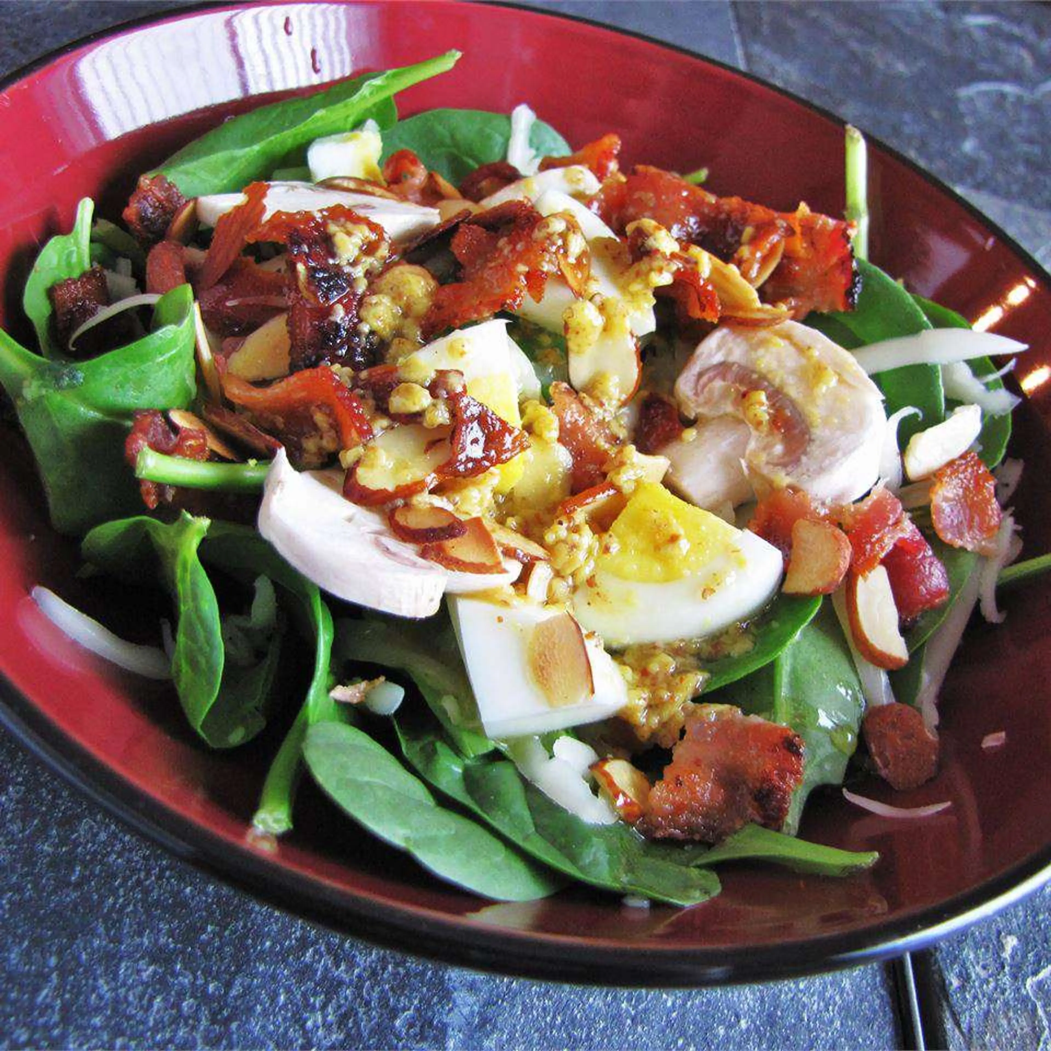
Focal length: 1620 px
is the camera less than 5 inches away from point (836, 744)
Yes or no?
=> No.
how far away is the spinach leaf located at (550, 822) from the salad located at (522, 487)
=> 2.3 inches.
How far away from the viewer does the sliced almond located at (396, 465) sit?
=> 10.4 inches.
what depth is the crispy bacon piece located at (729, 228) at
=> 12.5 inches.
The sliced almond located at (396, 465) from the crispy bacon piece located at (729, 228), distance?
=> 3.7 inches.
Looking at this photo, what's the depth of the spinach leaf located at (550, 822)?
=> 10.1 inches.
Tell me how far it is between point (463, 39) and point (836, 744).
=> 6.8 inches.
